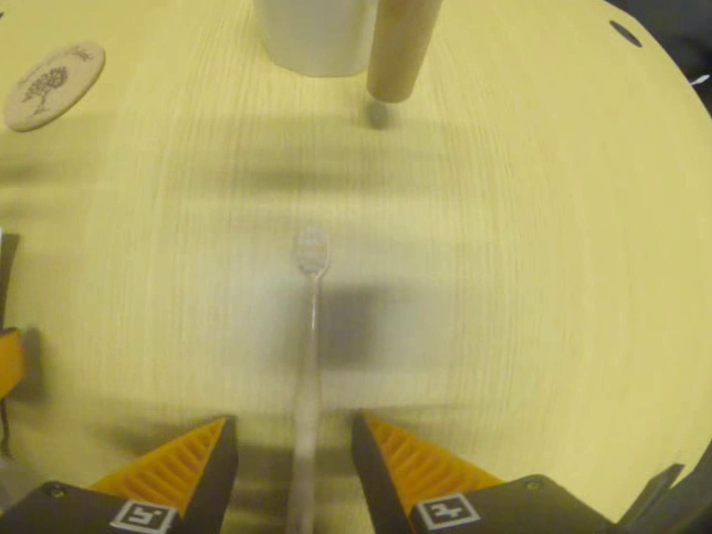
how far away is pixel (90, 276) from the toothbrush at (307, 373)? About 11.7 cm
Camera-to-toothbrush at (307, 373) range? About 14.6 cm
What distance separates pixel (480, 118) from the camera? About 17.9 cm
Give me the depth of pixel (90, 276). About 13.7 cm
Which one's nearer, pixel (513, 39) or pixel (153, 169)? Pixel (153, 169)
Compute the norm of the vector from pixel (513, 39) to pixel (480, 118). About 11.5 cm
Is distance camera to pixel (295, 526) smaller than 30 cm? Yes
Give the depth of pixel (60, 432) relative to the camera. About 11.9 cm
